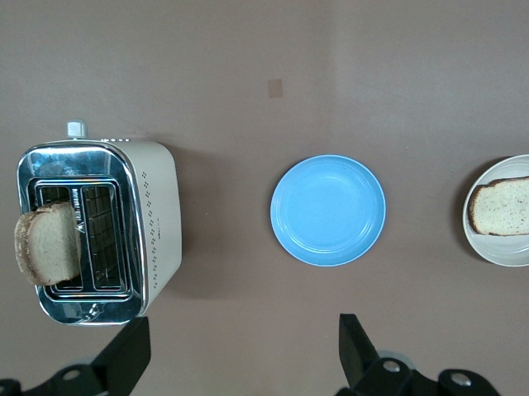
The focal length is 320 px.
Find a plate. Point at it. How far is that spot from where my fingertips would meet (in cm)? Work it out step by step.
Where the fingertips would meet: at (247, 322), depth ≈ 16.4 cm
Plate: at (327, 208), depth ≈ 56.8 cm
Ahead = object depth − fingertip depth = 56.8 − 16.4 = 40.4 cm
Right of the fingertips ≈ 11.8 cm
Down from the fingertips ≈ -5.0 cm
Distance = √(ahead² + right² + down²) = √(40.4² + 11.8² + (-5.0)²) = 42.4 cm
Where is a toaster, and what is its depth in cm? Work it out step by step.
Location: (118, 183)
Opposite edges: (93, 140), (110, 323)
Size in the image = √((110 − 93)² + (323 − 140)²) = 184 px
Real size ≈ 24.4 cm
Distance from the camera = focal length × real size / size in the image = 320 × 24.4 / 184 = 42.4 cm
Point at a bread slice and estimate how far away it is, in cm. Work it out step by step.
Location: (498, 205)
Opposite edges: (498, 179), (498, 235)
Size in the image = 235 − 179 = 56 px
Real size ≈ 9.9 cm
Distance from the camera = focal length × real size / size in the image = 320 × 9.9 / 56 = 56.6 cm
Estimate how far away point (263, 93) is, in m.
0.540
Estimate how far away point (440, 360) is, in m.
0.625
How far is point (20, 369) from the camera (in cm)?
65.5
